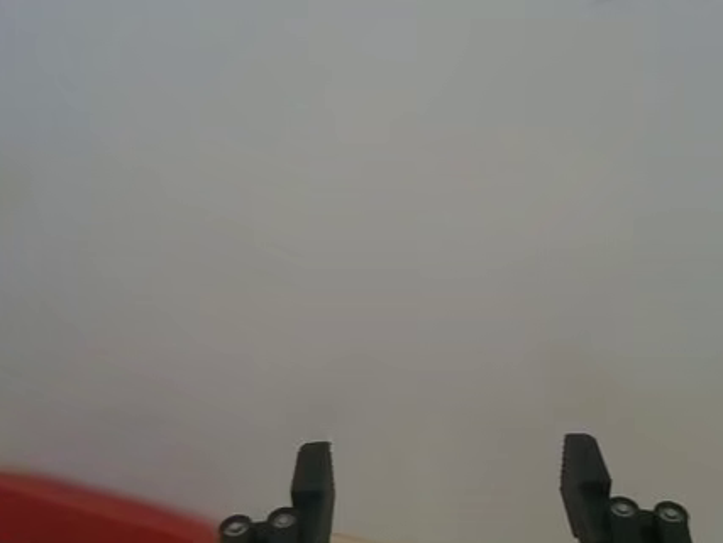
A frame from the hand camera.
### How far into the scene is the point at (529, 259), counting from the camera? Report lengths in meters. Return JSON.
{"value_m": 0.223}

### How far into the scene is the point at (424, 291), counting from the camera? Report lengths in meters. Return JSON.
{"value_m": 0.248}

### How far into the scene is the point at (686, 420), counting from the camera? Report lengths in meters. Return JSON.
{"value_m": 0.225}

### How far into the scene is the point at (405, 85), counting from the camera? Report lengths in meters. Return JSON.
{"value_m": 0.216}

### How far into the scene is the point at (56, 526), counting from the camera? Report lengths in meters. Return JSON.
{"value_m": 0.407}

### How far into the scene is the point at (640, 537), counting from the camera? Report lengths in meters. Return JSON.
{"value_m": 0.130}

